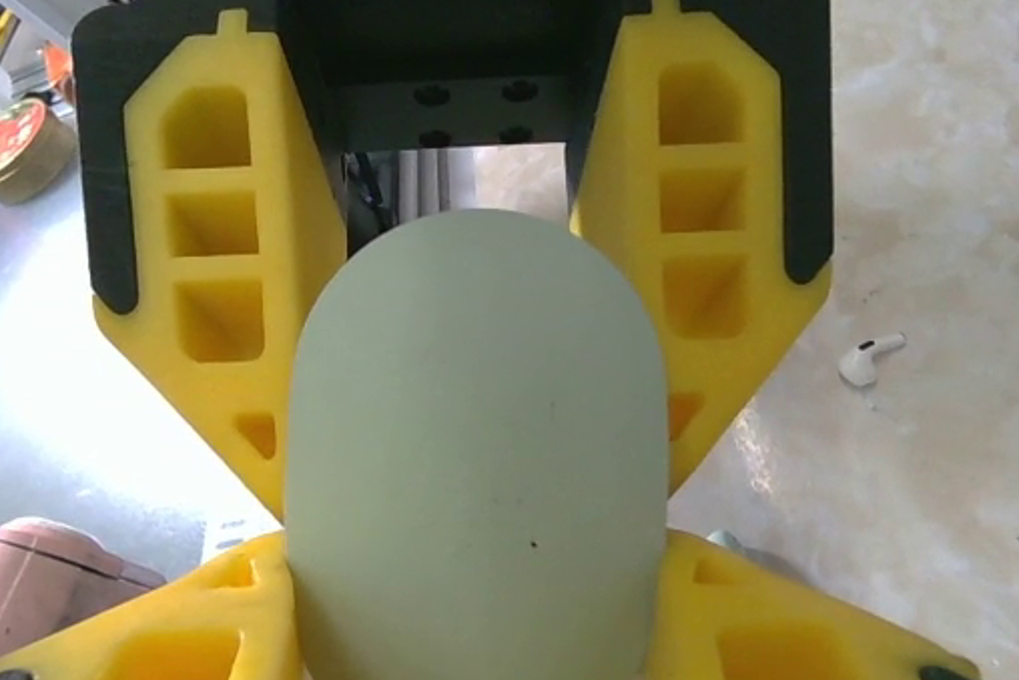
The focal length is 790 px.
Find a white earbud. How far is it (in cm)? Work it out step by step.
Pixel: (857, 366)
Edge pixels: (848, 382), (886, 335)
Size in the image = √((886 - 848)² + (382 - 335)²) = 60 px
Real size ≈ 2.8 cm
Distance from the camera = focal length × real size / size in the image = 790 × 2.8 / 60 = 36.9 cm
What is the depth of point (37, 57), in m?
0.904
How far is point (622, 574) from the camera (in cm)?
8.0
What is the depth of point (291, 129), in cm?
10.2
